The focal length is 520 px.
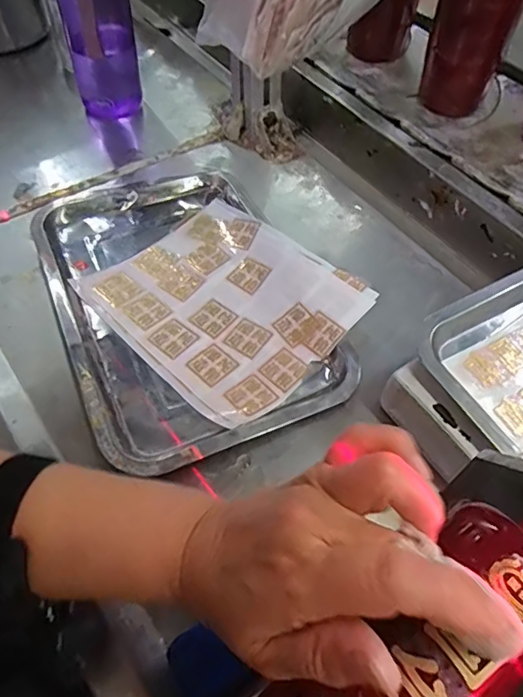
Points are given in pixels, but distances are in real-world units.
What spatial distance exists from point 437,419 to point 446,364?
0.145 feet

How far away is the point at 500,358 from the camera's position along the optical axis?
1.257 ft

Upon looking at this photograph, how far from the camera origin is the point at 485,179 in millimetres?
522

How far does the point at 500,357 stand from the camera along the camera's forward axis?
383 millimetres

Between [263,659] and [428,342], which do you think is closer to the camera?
[263,659]

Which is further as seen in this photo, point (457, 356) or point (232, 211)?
point (232, 211)

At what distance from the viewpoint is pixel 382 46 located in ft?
2.099

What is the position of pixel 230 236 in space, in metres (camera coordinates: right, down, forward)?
(-0.029, -0.108, 0.504)

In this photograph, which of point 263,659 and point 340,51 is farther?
point 340,51

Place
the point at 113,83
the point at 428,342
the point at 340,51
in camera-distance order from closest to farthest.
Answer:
the point at 428,342 < the point at 113,83 < the point at 340,51

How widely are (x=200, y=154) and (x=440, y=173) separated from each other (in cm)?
26.0

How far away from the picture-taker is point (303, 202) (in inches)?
21.39

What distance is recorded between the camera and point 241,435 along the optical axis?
0.373 meters

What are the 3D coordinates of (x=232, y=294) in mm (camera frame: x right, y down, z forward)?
(-25, -49, 471)

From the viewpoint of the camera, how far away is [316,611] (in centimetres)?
18.8

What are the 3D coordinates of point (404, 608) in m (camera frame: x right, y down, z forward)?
(0.048, 0.086, 0.175)

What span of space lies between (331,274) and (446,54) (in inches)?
11.90

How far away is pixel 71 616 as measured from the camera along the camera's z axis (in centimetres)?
29.3

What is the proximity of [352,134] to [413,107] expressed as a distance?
83mm

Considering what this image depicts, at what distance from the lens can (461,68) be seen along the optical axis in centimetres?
55.0

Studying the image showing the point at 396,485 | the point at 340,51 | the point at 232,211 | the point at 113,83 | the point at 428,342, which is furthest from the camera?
the point at 340,51

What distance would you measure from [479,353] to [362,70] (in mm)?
437

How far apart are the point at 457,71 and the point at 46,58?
51.1cm
